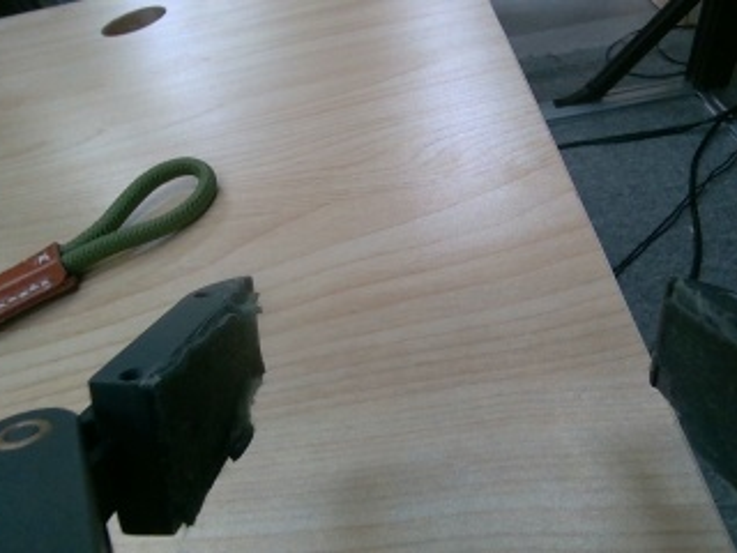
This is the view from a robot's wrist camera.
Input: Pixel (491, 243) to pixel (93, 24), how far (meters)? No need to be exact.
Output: roughly 0.40 m
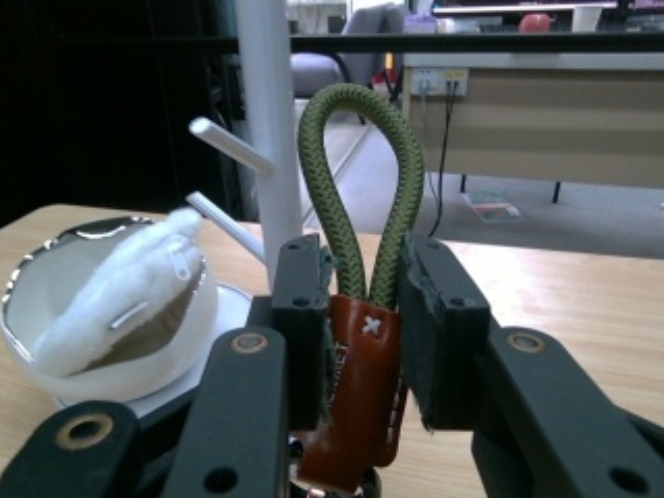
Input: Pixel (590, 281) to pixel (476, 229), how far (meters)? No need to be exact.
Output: roughly 1.46 m
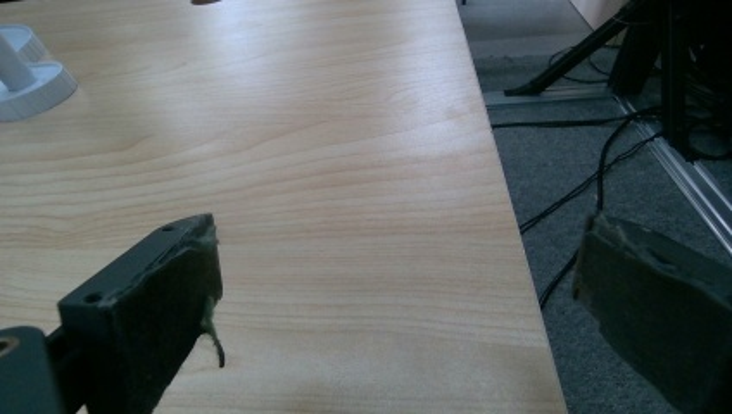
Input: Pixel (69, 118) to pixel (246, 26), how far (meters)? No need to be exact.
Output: roughly 0.16 m
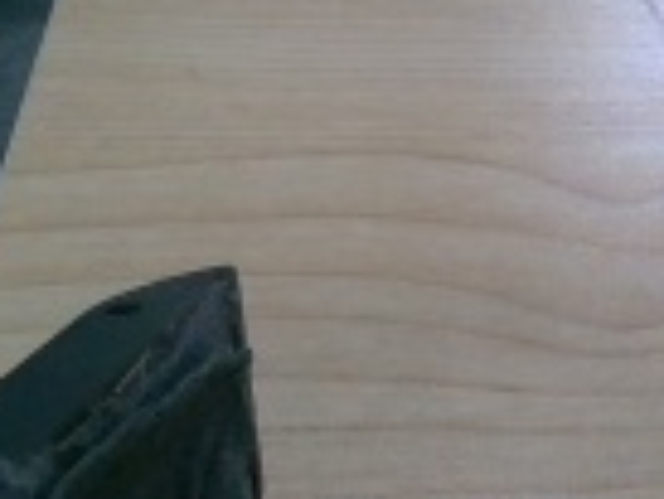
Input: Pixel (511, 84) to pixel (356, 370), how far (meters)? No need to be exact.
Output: roughly 0.06 m
